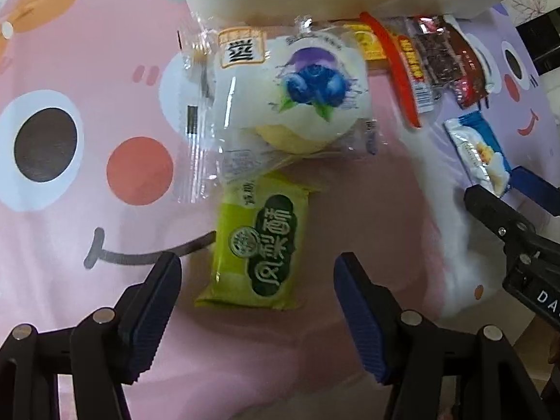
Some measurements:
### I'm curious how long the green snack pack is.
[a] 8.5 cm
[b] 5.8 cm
b

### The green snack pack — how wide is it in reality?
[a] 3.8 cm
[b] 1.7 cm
a

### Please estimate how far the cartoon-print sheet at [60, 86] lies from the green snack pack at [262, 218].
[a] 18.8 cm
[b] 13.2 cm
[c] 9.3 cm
b

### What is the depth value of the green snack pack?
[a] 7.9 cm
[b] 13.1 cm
b

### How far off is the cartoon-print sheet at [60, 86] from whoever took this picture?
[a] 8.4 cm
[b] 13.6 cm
b

